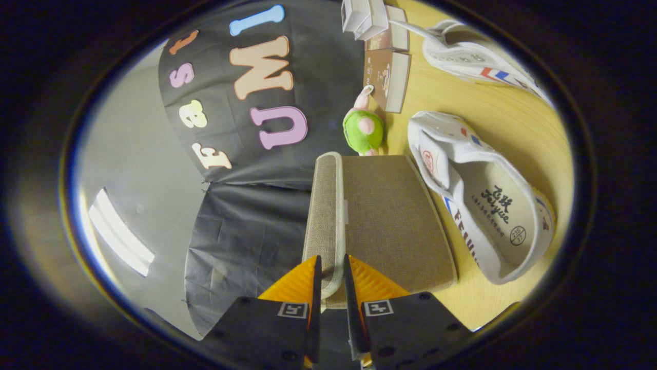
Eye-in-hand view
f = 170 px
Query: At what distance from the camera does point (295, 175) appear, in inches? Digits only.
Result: 46.5
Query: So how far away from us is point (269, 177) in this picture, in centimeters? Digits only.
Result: 120.0
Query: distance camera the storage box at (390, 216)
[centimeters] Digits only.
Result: 19.2
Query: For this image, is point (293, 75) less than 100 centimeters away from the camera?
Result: Yes.
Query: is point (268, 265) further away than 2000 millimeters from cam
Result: No.
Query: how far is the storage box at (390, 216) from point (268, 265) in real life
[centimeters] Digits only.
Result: 88.5
